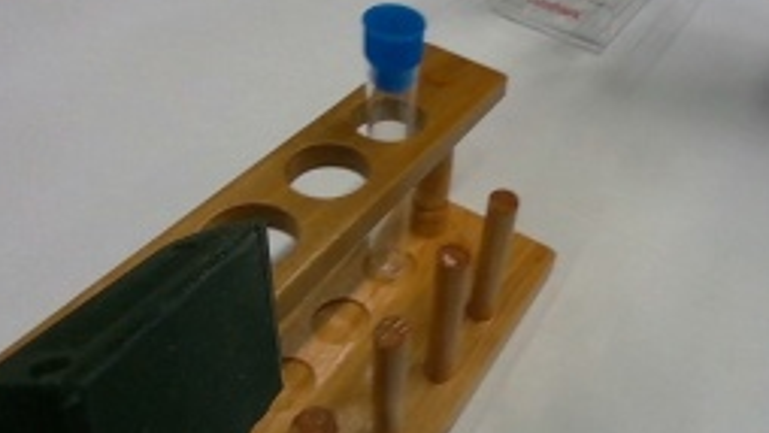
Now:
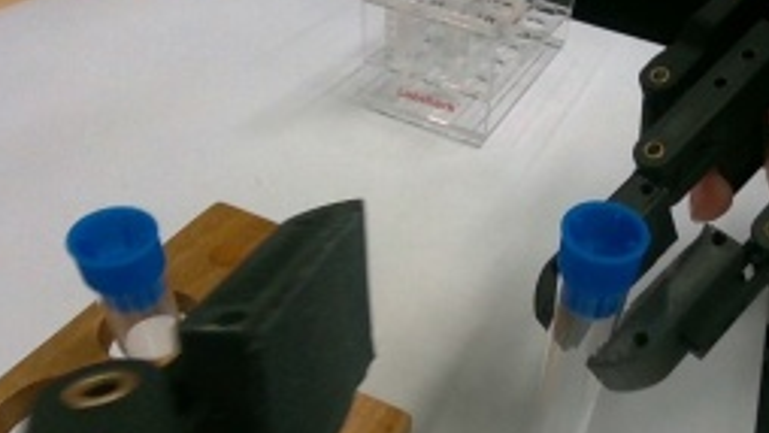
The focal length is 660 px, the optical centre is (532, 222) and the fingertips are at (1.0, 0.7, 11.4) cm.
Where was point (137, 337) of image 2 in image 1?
[380, 127]
